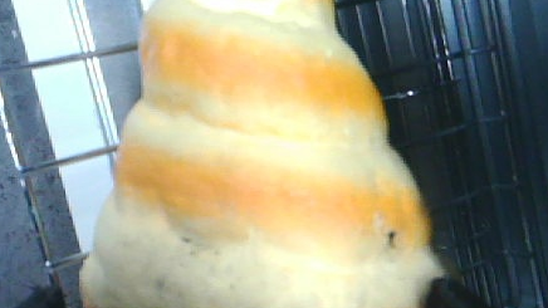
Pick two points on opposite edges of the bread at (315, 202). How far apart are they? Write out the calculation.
Real span: about 6.4 cm
Edge pixels: (119, 154), (428, 230)
Apparent span = sqrt((428 - 119)^2 + (230 - 154)^2) = 318 px
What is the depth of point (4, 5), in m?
0.207
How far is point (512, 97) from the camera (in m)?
0.291
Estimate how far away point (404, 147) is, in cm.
26.8
